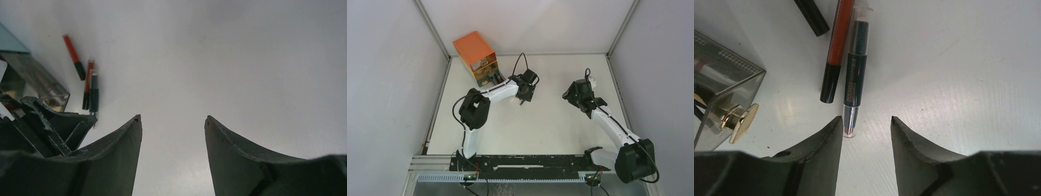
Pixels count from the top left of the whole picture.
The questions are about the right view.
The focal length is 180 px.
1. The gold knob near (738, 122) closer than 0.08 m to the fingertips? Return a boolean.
False
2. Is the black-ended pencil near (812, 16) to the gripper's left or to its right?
left
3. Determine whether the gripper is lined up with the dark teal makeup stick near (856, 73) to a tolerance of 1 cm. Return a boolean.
False
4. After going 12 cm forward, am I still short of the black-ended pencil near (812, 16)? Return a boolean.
False
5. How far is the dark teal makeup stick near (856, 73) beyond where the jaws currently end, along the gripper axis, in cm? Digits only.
3.2
